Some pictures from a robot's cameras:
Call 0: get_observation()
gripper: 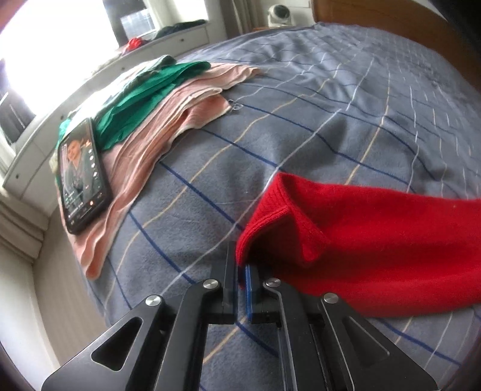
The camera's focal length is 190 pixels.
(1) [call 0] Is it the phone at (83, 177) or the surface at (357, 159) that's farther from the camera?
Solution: the phone at (83, 177)
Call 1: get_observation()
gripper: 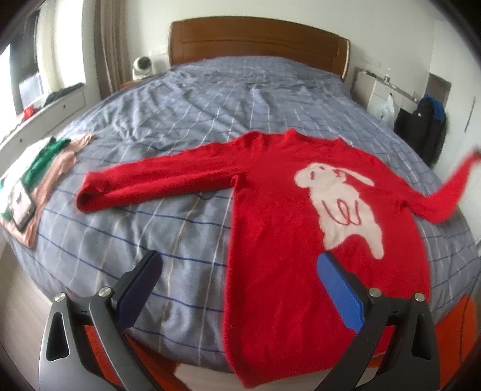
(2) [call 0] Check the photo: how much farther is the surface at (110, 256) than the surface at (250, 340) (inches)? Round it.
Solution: 2 inches
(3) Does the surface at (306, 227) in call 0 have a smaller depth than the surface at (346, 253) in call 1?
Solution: yep
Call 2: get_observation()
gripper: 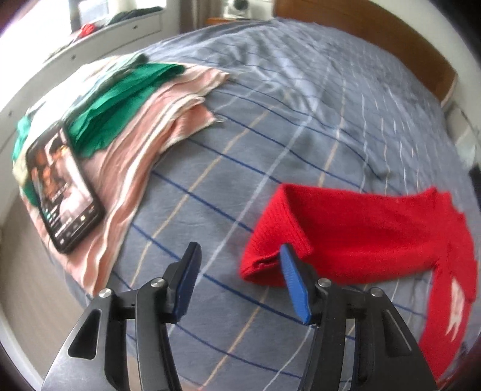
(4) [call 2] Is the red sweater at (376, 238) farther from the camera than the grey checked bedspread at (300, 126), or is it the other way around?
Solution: the grey checked bedspread
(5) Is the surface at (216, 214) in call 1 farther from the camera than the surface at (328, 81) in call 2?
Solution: nope
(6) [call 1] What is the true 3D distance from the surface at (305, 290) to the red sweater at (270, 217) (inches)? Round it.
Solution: 4 inches
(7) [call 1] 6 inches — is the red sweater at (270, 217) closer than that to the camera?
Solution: nope
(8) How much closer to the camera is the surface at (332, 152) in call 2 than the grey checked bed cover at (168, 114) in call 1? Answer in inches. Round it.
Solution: 11 inches
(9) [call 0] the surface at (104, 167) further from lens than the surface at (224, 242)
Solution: yep
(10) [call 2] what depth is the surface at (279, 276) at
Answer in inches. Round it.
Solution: 5 inches
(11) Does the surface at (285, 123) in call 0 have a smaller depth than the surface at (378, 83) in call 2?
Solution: yep
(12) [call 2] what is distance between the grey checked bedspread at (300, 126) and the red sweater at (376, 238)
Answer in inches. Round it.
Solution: 6 inches
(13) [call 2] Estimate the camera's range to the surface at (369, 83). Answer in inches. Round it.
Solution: 17 inches
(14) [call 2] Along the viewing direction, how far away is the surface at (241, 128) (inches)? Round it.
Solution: 8 inches
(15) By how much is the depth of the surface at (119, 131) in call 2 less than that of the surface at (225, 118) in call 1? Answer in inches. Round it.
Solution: 12 inches
